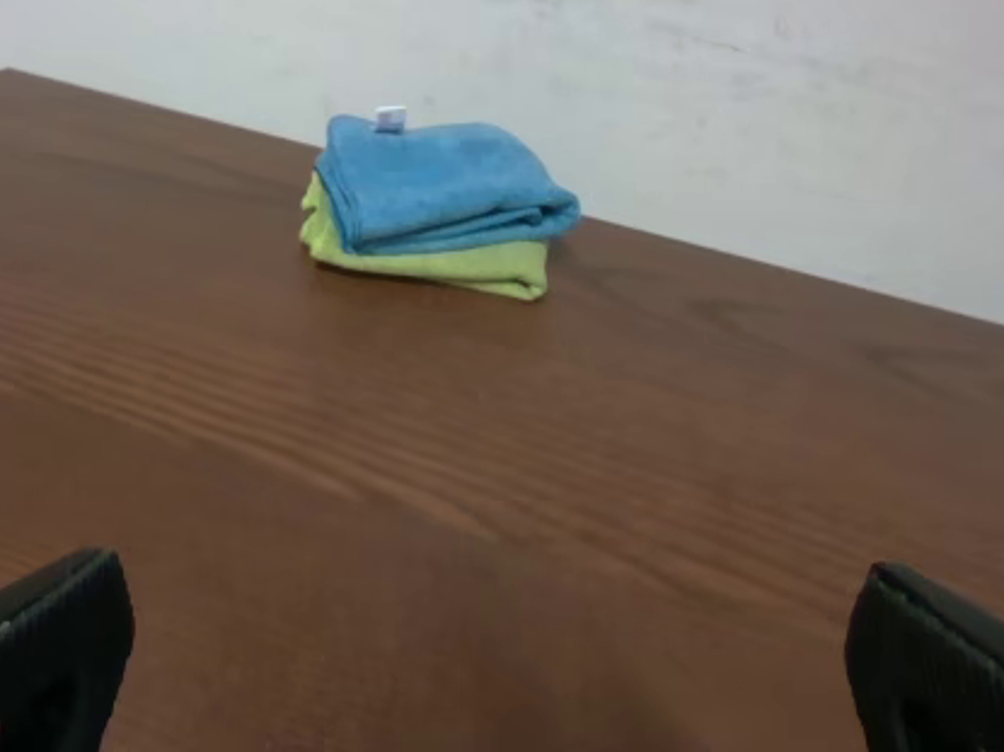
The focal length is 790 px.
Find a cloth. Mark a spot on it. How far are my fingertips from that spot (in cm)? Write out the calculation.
Where the fingertips would meet: at (479, 595), depth ≈ 9.5 cm
Cloth: at (439, 187), depth ≈ 48.8 cm
Forward = object depth − fingertip depth = 48.8 − 9.5 = 39.3 cm
Right of the fingertips ≈ -2.9 cm
Down from the fingertips ≈ -11.4 cm
Straight-line distance = √(forward² + right² + down²) = √(39.3² + (-2.9)² + (-11.4)²) = 41.0 cm
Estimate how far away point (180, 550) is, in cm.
29.7
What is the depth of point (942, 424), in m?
0.464
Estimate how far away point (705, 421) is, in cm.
42.4
